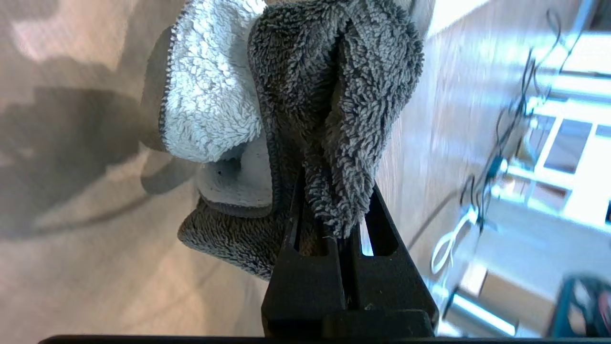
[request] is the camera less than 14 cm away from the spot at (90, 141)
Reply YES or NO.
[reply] NO
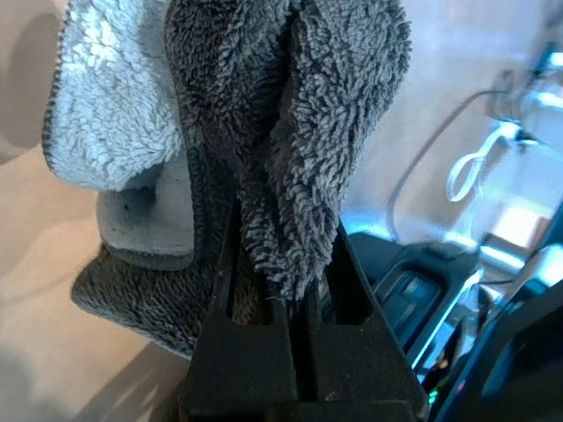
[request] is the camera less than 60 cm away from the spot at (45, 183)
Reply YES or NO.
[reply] YES
